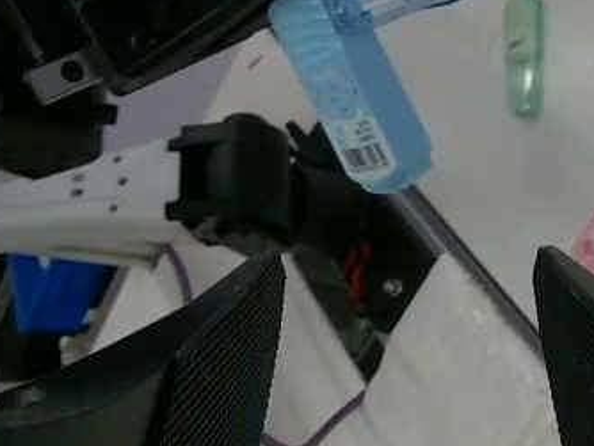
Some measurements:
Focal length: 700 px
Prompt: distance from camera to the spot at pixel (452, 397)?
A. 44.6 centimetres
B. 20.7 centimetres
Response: A

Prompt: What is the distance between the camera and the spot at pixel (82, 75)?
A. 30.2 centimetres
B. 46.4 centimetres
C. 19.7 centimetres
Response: C

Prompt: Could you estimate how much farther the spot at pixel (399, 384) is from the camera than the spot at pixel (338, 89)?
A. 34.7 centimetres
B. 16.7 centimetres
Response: A

